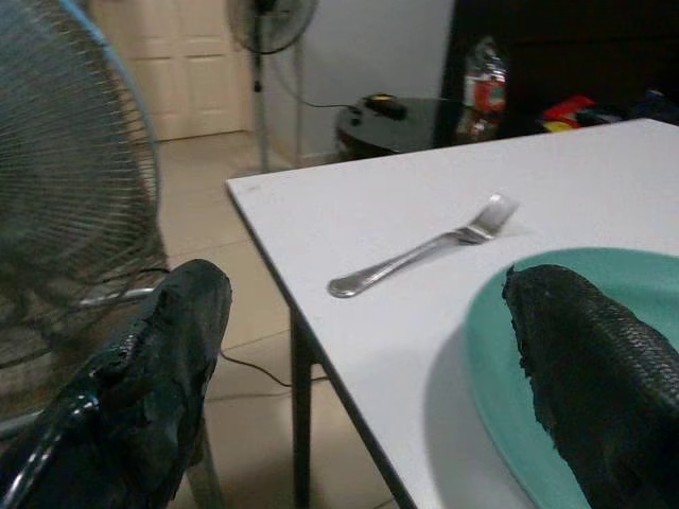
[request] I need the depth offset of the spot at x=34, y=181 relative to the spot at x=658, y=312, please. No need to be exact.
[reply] About 14 centimetres.
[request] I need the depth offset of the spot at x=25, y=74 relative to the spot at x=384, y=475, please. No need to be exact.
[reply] About 18 centimetres.
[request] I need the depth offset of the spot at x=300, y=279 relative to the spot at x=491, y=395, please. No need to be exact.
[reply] About 10 centimetres.
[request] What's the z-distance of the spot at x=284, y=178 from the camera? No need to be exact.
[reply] About 46 centimetres.
